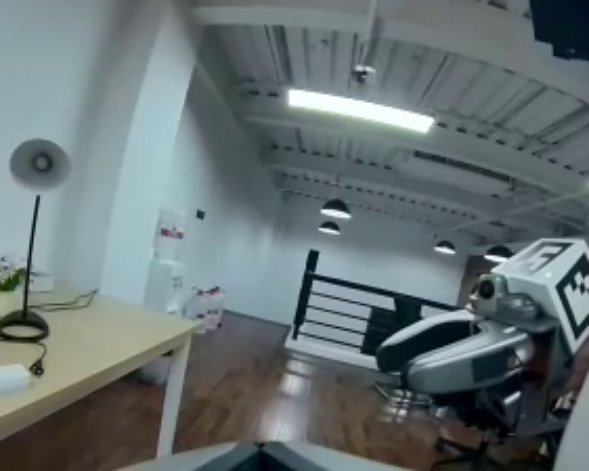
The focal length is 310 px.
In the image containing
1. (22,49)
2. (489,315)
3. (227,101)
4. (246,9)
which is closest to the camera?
(489,315)

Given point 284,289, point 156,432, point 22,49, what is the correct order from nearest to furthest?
point 22,49
point 156,432
point 284,289

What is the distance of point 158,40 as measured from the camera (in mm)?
1615

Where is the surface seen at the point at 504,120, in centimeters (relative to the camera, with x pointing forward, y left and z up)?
(294.9, -211.1, 118.7)

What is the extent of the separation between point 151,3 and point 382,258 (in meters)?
4.308

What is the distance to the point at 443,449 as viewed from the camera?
5.902 feet

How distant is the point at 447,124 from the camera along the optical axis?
3.329 m

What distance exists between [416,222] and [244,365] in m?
3.575

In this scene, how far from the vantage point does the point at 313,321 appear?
3.818 m

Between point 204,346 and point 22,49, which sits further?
point 204,346

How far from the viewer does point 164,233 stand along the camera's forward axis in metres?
2.279

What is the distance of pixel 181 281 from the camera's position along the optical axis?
7.944 ft

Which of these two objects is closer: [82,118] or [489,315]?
[489,315]

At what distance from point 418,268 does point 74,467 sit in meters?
4.895

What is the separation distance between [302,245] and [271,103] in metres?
2.172

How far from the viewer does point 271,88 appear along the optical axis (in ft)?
11.371

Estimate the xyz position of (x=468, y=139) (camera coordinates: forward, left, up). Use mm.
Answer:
(3397, -1942, 1096)

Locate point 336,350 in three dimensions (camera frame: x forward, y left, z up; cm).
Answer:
(351.2, -50.7, -131.5)

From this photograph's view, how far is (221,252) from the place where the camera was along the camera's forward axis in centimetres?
379.5

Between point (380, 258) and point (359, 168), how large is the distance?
54.81 inches

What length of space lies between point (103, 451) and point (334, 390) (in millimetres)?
1897

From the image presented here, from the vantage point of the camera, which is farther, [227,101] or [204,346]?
[227,101]

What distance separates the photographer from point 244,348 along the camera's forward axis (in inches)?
120.87
